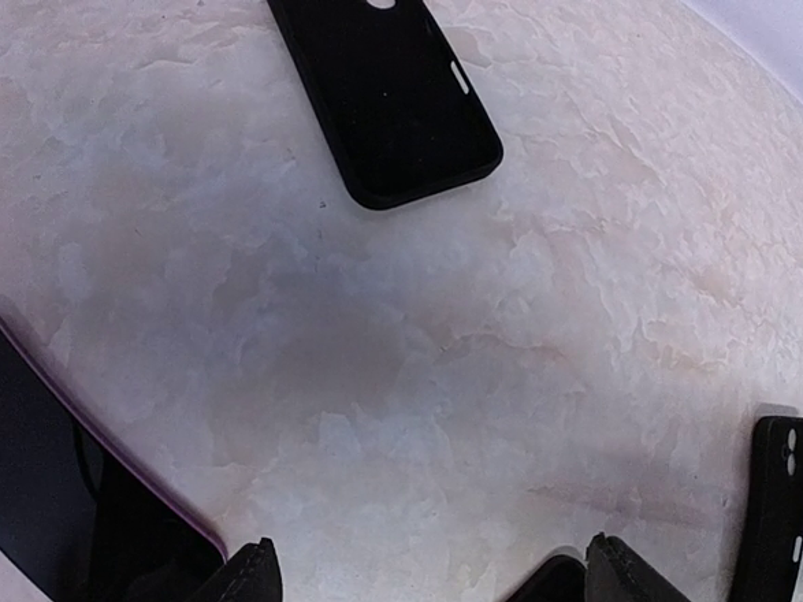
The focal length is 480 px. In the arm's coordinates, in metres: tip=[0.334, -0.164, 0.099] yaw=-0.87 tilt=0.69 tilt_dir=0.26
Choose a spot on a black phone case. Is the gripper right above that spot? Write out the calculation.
Black phone case: at (411, 133)
Spot straight below the gripper: (352, 496)
Error right in the picture: about 0.024 m
Error up in the picture: about 0.155 m
Picture right, in the arm's axes = (cos(yaw), sin(yaw)) = (cos(-0.87), sin(-0.87)) = (0.645, -0.764)
Picture up, in the arm's axes = (-sin(yaw), cos(yaw)) = (0.764, 0.645)
Move = error right * picture right + error up * picture up = 0.024 * (0.645, -0.764) + 0.155 * (0.764, 0.645) = (0.134, 0.082) m
New position = tip + move = (0.334, -0.164) + (0.134, 0.082) = (0.468, -0.082) m
Length of the move = sqrt(0.134^2 + 0.082^2) = 0.157 m
Lined up (within 0.02 m)? 0.157 >= 0.02, so no
